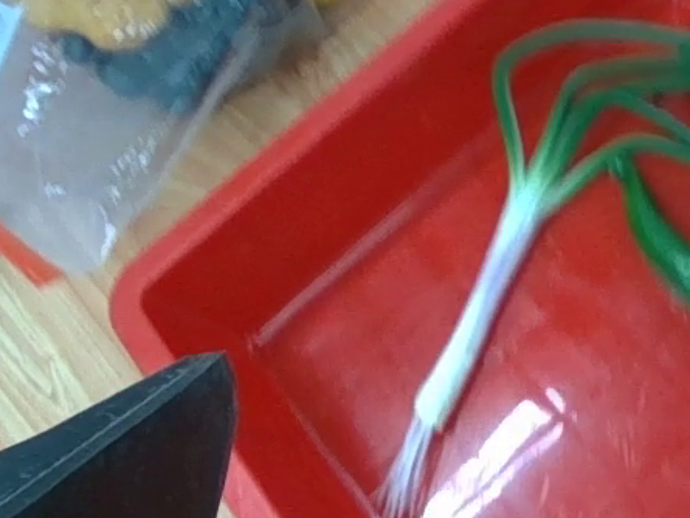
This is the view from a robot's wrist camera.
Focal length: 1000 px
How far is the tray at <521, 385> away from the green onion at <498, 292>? 1.5in
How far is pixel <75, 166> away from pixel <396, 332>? 6.5in
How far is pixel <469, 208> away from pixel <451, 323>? 2.0in
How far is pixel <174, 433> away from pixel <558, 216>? 12.1in
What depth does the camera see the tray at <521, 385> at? 15.8in
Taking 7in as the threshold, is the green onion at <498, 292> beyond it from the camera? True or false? True
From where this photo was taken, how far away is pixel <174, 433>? 5.2in
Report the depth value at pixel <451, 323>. 16.6in
